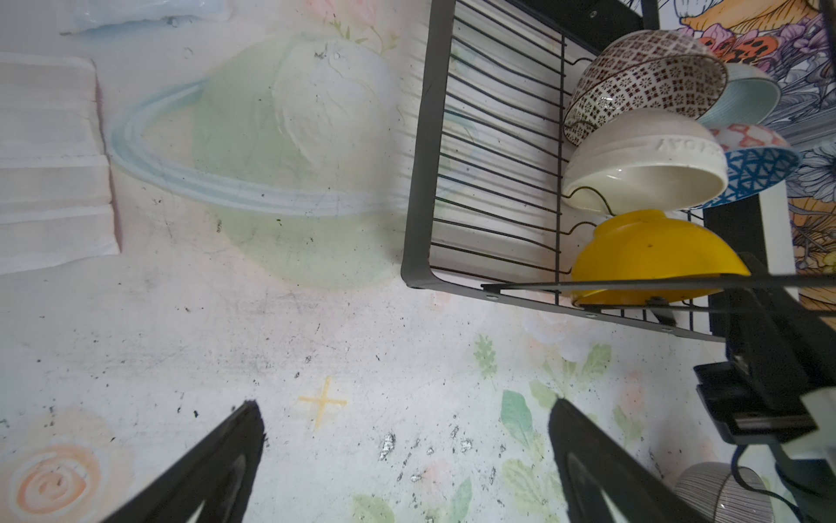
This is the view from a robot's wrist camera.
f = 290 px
**What lateral direction should the gripper take to retreat from the dish rack at pixel [494, 242]?**
Left

**Seen from the wrist camera, is moving the dish rack at pixel [494, 242] toward the cream bowl at pixel [651, 162] a move to the right or to the left?**
Right

**The gripper should steer clear of the cream bowl at pixel [651, 162]. Does that mean moving down or up in the image?**
Down

